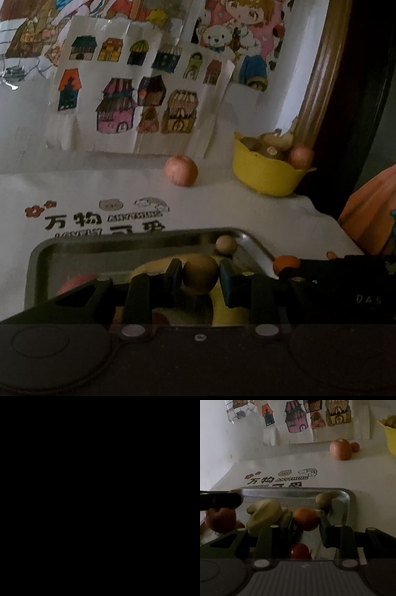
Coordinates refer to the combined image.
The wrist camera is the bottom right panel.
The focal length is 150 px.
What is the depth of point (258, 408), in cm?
46.7
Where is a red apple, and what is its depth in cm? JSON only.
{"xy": [220, 519], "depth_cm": 23.1}
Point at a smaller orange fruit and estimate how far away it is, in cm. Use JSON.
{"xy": [355, 447], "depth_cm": 43.7}
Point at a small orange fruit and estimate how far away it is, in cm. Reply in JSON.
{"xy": [306, 519], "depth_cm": 13.1}
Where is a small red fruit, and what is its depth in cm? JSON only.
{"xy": [299, 551], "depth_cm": 17.7}
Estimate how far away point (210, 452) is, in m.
0.631
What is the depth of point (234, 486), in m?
0.427
